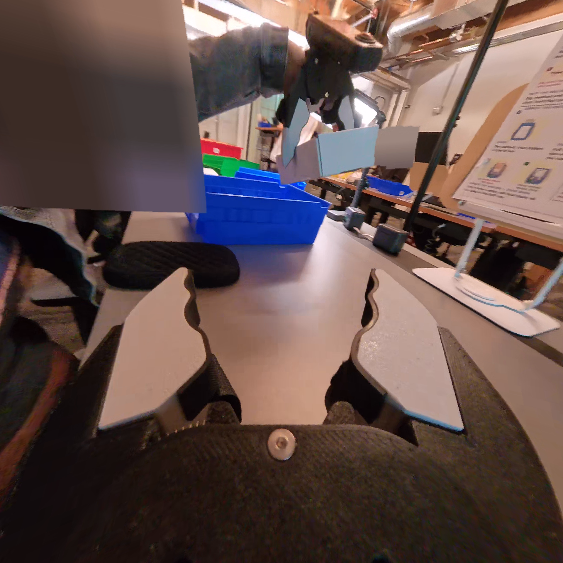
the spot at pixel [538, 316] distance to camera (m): 0.45
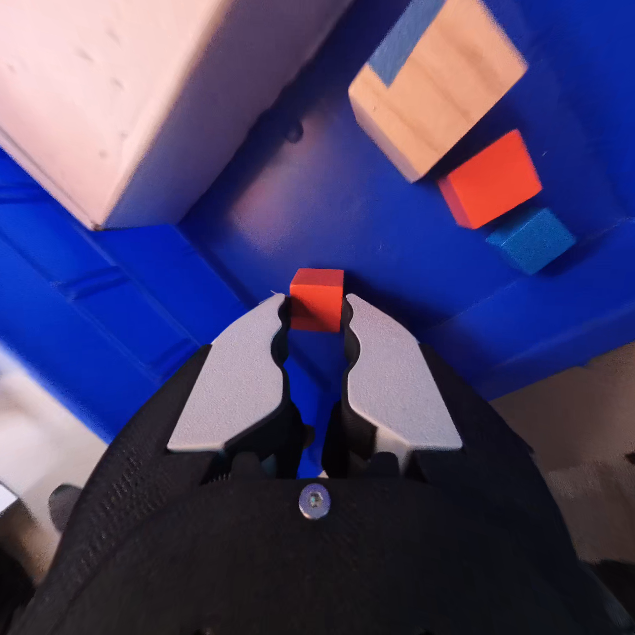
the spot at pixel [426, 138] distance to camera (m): 0.09
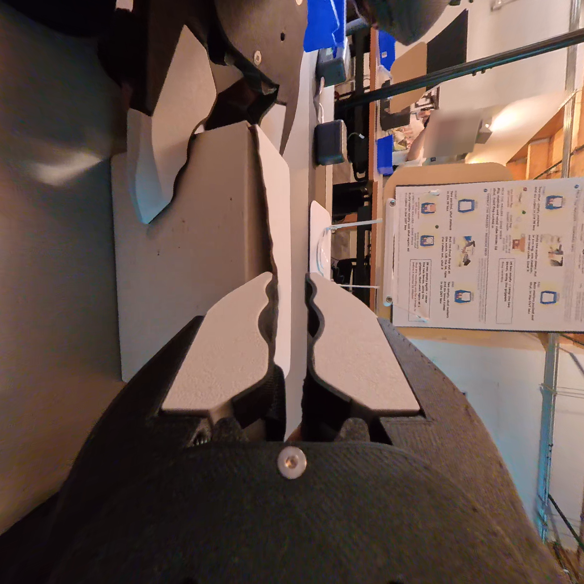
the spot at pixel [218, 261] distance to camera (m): 0.14
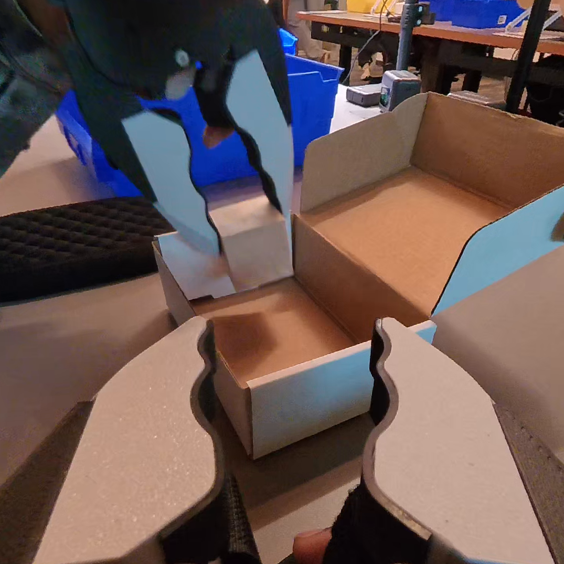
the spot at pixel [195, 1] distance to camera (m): 0.13
